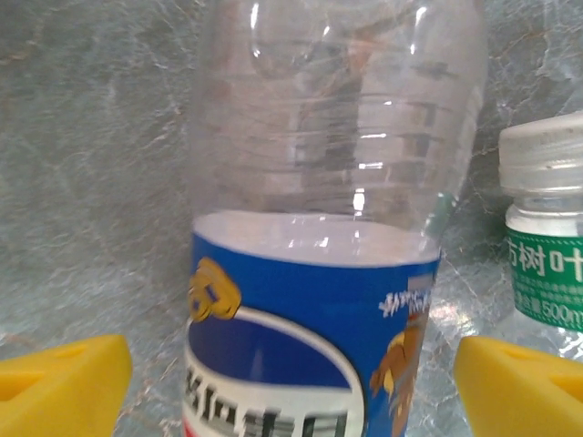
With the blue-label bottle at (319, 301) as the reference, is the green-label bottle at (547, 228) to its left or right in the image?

right

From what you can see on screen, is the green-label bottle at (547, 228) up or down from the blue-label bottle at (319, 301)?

up

